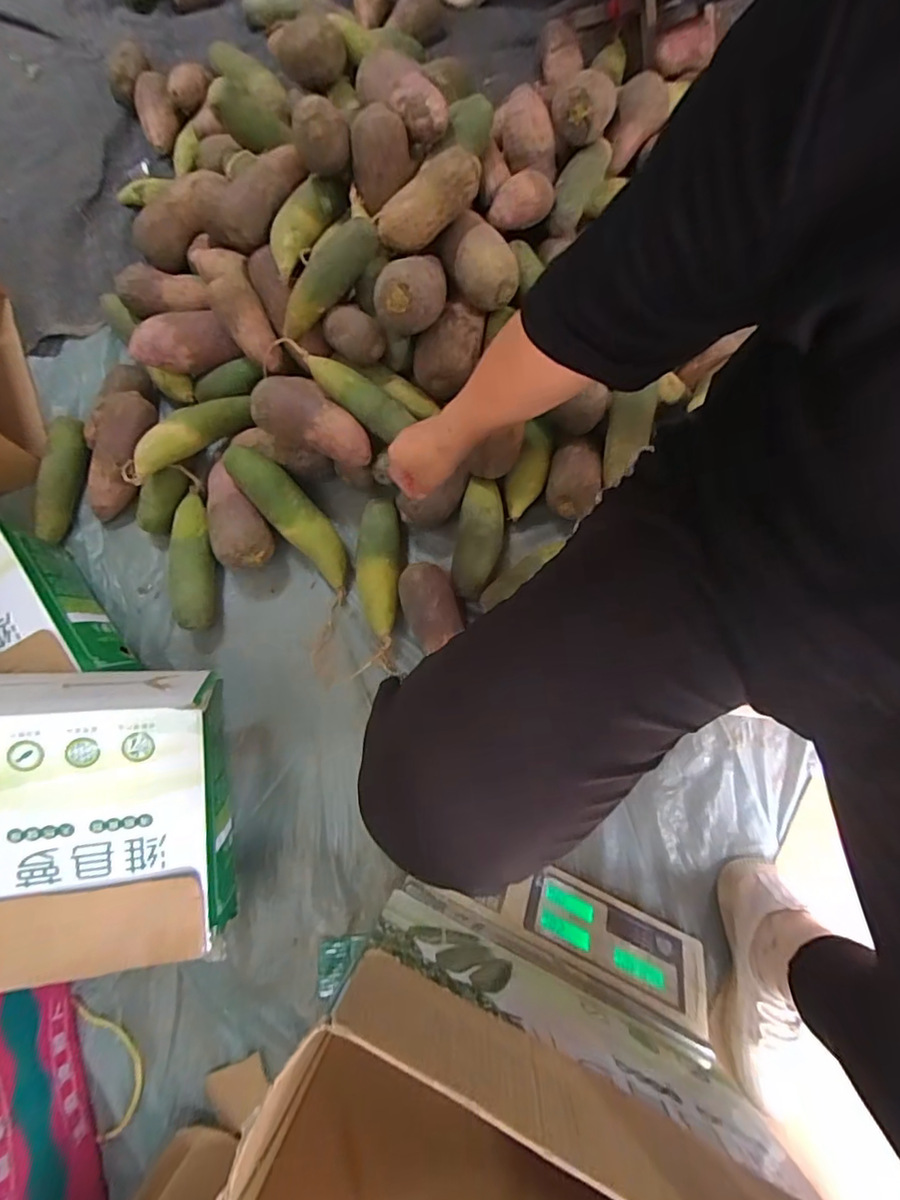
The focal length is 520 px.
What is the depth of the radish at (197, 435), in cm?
71.6
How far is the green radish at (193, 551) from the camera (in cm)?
71.5
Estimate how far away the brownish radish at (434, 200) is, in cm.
62.5
